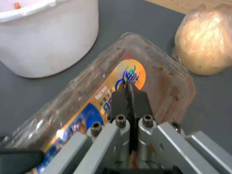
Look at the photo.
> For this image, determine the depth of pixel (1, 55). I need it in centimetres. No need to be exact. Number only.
17
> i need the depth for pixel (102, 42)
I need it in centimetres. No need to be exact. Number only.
24
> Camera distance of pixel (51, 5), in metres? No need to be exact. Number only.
0.14
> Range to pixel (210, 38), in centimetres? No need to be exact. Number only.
16
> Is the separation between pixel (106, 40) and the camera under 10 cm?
No.
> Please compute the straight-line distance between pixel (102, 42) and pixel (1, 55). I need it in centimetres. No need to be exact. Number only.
16
